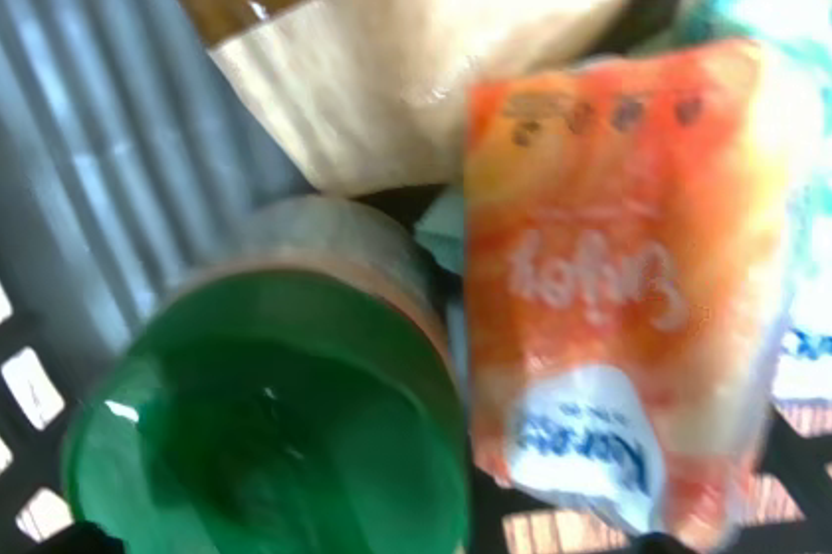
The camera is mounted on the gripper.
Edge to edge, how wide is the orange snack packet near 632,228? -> ~1.9 inches
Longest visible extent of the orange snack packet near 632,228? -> ~2.9 inches
